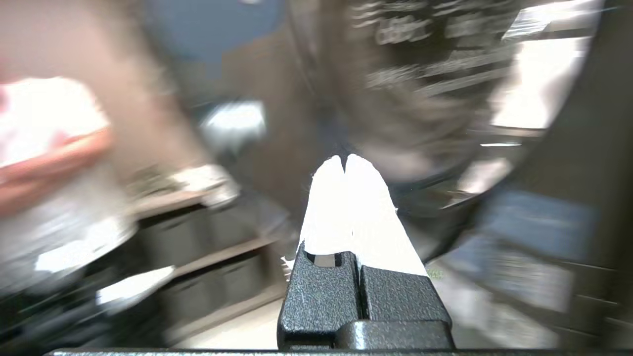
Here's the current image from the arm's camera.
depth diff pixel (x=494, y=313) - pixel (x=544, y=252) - 0.12 m
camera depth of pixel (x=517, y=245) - 0.56 m
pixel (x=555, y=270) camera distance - 0.52 m
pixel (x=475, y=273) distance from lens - 0.65 m
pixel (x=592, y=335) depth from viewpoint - 0.53 m
